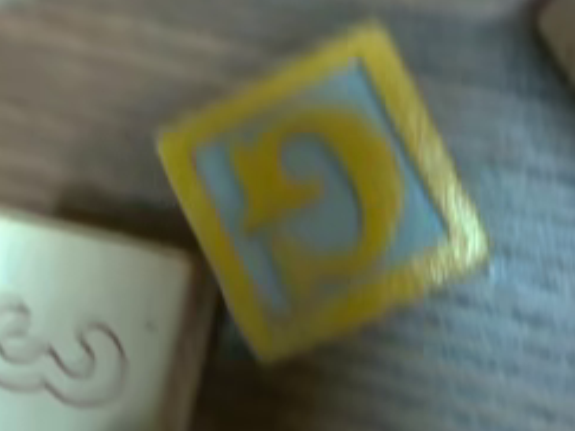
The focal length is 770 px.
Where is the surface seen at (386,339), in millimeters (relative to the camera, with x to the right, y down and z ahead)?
(15, 19, 117)

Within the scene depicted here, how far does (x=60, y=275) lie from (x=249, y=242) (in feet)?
0.076

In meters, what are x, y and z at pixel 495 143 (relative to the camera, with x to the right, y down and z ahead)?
(0.030, -0.010, 0.118)

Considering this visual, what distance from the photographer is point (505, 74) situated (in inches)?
4.68

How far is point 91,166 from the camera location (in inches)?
4.80

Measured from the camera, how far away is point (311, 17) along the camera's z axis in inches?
4.78

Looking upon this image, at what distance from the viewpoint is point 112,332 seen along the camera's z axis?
0.090m

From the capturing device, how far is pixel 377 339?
0.385 feet

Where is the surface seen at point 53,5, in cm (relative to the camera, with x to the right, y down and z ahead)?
(-3.9, -3.4, 12.4)

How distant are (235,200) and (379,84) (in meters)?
0.021

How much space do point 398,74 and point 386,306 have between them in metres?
0.026

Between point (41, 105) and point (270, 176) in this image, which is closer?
point (270, 176)

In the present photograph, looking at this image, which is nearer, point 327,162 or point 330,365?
point 327,162

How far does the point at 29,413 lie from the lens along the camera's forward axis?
9.0 centimetres

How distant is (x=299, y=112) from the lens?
9.0 centimetres

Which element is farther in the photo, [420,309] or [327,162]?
[420,309]

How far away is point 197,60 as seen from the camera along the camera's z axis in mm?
122

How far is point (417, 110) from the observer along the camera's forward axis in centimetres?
8.9

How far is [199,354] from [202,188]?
1.16 inches

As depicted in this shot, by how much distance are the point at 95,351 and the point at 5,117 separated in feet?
0.173
